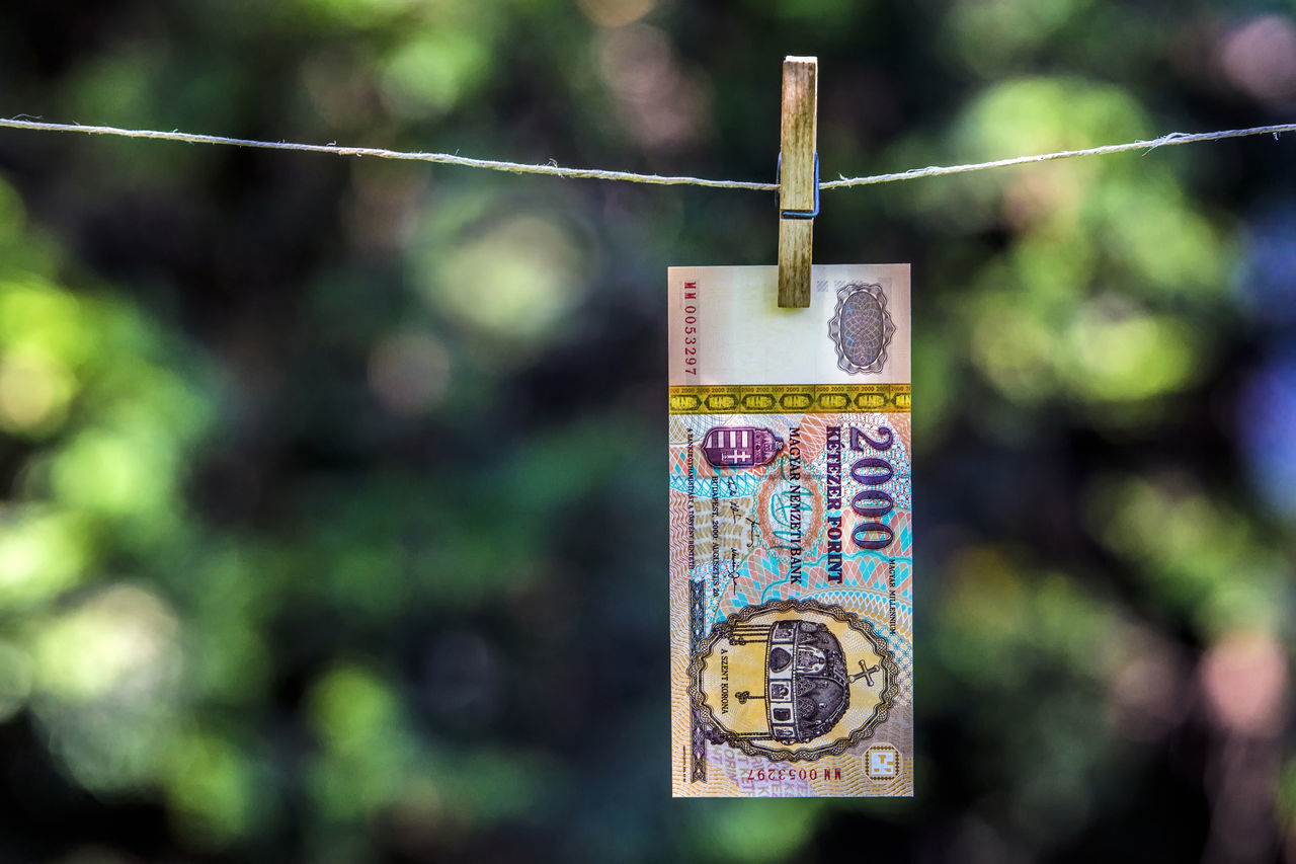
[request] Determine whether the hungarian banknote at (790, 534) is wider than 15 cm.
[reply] no
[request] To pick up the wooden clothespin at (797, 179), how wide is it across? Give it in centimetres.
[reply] 1.0 cm
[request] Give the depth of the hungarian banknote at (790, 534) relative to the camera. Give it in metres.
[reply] 0.344 m
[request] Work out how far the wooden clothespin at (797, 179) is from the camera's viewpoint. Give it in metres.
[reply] 0.305 m
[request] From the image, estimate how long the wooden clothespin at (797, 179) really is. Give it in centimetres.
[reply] 6.7 cm
